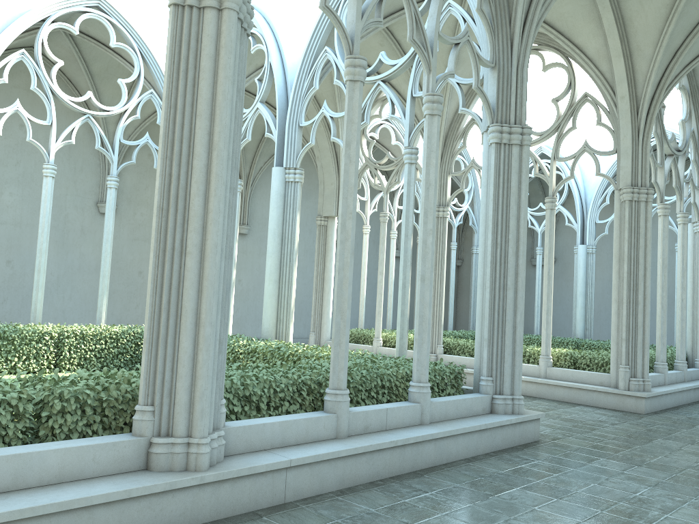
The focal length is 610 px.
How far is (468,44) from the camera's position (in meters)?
7.58

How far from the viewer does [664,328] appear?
40.4 feet

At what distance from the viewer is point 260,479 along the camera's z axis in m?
4.69

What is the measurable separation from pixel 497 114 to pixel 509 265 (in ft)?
6.55

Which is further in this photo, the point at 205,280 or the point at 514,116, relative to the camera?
the point at 514,116

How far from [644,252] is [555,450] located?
17.7 ft

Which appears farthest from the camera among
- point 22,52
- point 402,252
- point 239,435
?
point 22,52

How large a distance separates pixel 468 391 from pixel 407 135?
389 cm

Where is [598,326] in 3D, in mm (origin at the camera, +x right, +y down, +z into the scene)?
(9966, 2577, 24181)

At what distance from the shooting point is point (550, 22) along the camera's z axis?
11.5 metres

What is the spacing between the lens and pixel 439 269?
562 inches

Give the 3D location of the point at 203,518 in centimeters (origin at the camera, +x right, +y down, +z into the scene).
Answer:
(-104, 184, 433)

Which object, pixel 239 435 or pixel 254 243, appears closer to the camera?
pixel 239 435

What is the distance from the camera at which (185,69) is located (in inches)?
181

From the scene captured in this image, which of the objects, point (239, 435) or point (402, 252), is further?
point (402, 252)

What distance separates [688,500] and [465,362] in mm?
8029

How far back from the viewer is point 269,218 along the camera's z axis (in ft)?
36.4

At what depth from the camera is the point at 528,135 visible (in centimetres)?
790

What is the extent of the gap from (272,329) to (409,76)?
7.02m

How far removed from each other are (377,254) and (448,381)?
1749 cm

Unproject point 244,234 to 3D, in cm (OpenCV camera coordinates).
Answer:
(-354, -93, 2031)

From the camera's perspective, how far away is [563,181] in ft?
40.8

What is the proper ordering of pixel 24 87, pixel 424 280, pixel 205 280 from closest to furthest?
pixel 205 280 → pixel 424 280 → pixel 24 87
